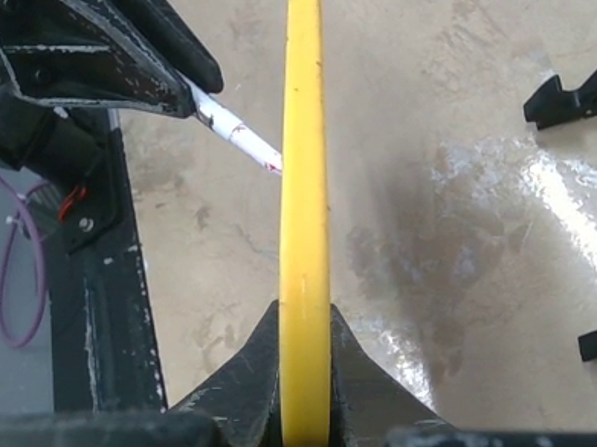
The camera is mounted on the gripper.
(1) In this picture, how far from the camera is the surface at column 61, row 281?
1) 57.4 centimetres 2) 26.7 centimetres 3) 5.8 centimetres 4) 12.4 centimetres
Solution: 1
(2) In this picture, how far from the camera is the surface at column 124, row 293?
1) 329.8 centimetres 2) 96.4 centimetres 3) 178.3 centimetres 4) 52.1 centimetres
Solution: 4
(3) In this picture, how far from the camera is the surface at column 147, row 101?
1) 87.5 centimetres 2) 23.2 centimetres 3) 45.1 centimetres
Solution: 2
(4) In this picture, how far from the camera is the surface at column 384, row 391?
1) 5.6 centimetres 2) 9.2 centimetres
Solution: 2
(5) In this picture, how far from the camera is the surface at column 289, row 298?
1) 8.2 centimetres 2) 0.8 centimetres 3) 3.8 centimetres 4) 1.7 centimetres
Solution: 1
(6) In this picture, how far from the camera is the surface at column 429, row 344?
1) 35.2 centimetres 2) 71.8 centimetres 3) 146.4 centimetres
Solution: 1
